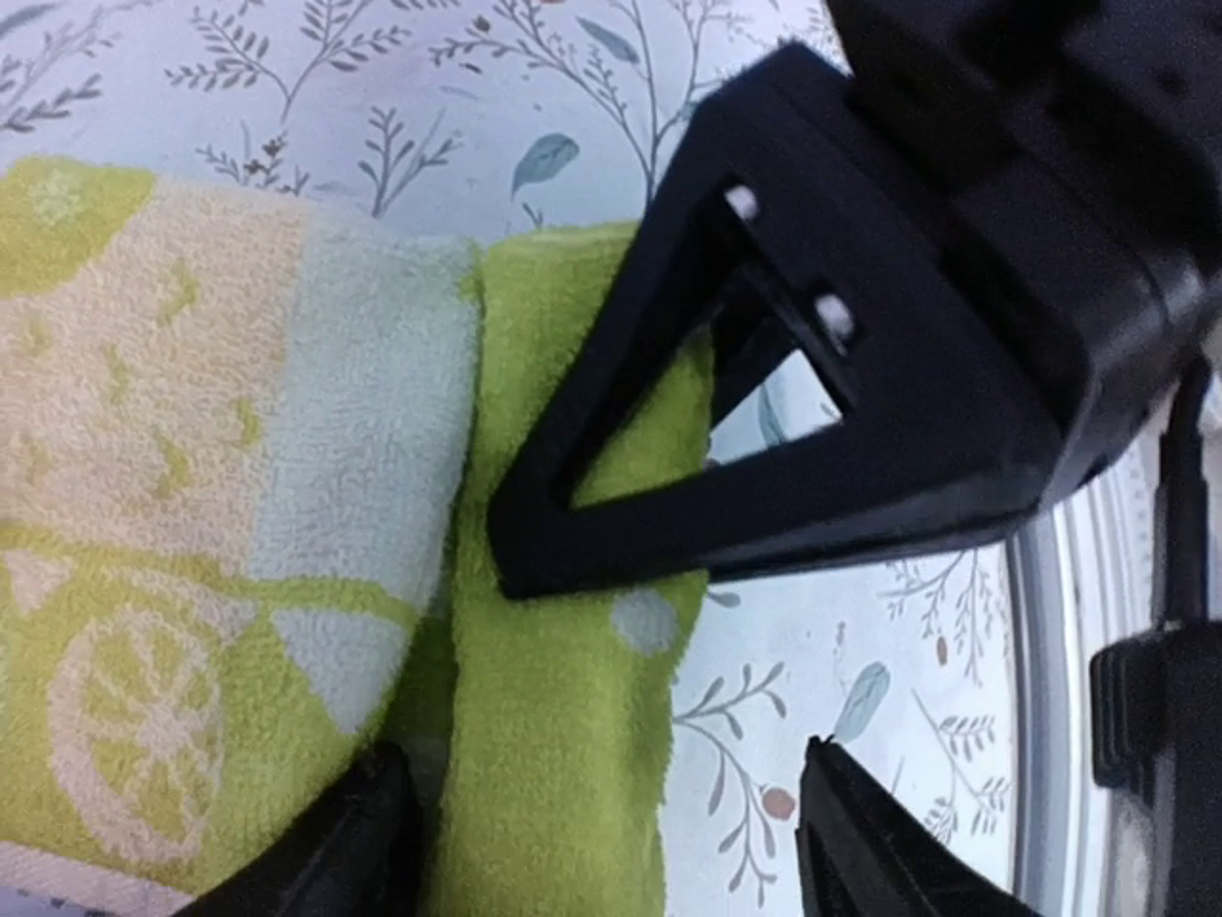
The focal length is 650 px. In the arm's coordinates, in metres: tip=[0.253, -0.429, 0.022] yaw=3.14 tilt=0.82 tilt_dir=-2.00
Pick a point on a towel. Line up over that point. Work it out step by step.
Towel: at (239, 367)
Where the gripper would land: (607, 778)
Offset right in the picture ≈ -0.060 m
Offset up in the picture ≈ 0.059 m
Picture right, in the arm's axes = (cos(yaw), sin(yaw)) = (cos(3.14), sin(3.14)) = (-1.000, 0.002)
Picture up, in the arm's axes = (-sin(yaw), cos(yaw)) = (-0.002, -1.000)
Move = offset right · picture right + offset up · picture up = -0.060 · (-1.000, 0.002) + 0.059 · (-0.002, -1.000) = (0.060, -0.059) m
New position = tip + move = (0.253, -0.429) + (0.060, -0.059) = (0.313, -0.488) m
Length of the move = √(0.060² + (-0.059)²) = 0.084 m
Lined up before moving (within 0.02 m)? 0.084 ≥ 0.02, so no
